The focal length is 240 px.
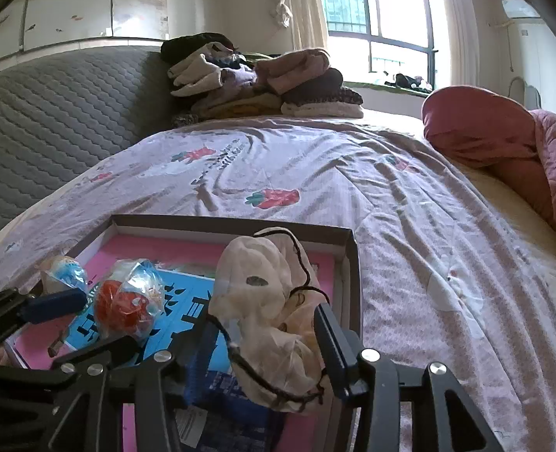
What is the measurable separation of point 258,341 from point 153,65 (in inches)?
57.70

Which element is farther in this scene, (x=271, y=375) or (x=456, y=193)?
(x=456, y=193)

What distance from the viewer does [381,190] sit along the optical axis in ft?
1.081

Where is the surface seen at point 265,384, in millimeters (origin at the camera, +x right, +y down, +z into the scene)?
(-5, 65, 83)

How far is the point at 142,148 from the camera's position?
2.173 feet

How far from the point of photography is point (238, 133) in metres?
0.649

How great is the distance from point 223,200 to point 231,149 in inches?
9.36

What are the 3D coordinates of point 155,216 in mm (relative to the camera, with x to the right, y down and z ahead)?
(-144, -14, 255)

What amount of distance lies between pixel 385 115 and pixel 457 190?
3.352ft

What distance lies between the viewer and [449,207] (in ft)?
0.931

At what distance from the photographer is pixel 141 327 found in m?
0.126

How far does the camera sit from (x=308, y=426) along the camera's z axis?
9.3cm

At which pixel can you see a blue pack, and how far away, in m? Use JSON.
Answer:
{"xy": [228, 415], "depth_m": 0.081}

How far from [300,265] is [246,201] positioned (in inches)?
8.23

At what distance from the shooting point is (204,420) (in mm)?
78

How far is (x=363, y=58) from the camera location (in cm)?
245.5

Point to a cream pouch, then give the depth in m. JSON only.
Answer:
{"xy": [270, 307], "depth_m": 0.101}

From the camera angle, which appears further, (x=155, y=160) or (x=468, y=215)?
(x=155, y=160)

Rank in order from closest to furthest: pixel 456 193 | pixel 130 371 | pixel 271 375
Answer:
pixel 130 371 → pixel 271 375 → pixel 456 193
